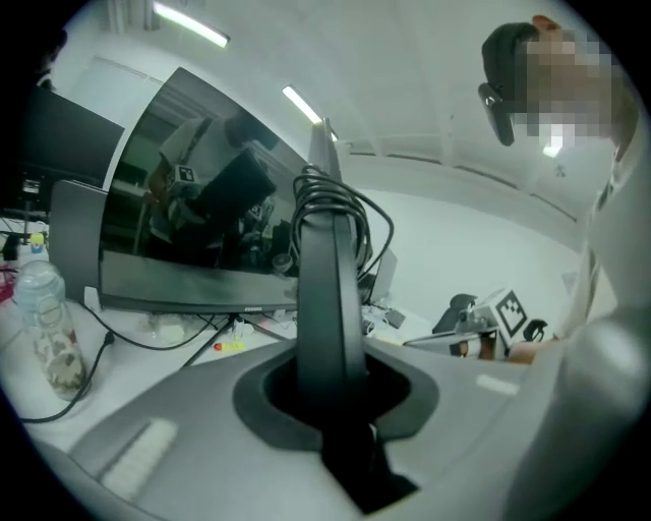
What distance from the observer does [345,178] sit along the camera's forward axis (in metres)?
3.267

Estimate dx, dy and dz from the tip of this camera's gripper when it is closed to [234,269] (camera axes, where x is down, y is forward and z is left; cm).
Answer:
(-3.9, 15.8, 18.9)

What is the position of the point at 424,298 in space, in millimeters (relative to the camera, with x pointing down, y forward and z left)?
(571, 2106, -1471)

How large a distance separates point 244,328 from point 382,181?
3.344 meters

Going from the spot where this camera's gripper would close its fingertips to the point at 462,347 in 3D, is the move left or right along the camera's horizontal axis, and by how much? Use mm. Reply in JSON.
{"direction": "right", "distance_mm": 164}

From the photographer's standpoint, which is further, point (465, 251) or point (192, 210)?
point (465, 251)

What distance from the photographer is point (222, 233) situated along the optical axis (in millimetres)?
227

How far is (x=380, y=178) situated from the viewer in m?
2.871

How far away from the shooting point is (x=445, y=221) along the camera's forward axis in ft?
7.055

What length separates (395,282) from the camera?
2375 millimetres

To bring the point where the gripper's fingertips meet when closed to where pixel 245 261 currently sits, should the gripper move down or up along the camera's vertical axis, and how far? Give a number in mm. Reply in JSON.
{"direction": "up", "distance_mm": 54}

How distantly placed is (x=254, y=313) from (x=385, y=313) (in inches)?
35.86

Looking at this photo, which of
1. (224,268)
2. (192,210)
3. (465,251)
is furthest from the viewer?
(465,251)

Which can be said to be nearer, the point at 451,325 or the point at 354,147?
the point at 451,325

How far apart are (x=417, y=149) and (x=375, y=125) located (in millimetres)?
967

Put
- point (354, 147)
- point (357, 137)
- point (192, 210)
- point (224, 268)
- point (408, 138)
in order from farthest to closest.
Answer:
point (354, 147) → point (357, 137) → point (408, 138) → point (224, 268) → point (192, 210)

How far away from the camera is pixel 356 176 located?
10.333 ft

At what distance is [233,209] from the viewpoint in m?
0.226

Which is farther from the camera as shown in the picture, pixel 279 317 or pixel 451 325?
pixel 451 325

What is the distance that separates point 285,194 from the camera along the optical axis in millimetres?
289

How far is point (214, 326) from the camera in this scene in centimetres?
33.3

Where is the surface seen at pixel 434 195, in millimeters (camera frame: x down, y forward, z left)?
(-1177, 2304, -1892)

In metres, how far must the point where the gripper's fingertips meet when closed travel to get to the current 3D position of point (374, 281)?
0.813

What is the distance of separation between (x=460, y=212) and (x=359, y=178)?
6.916 feet

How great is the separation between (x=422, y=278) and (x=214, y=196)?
8.532ft

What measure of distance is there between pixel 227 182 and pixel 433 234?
2.762 metres

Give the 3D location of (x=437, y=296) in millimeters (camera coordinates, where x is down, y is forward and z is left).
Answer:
(532, 2015, -1651)
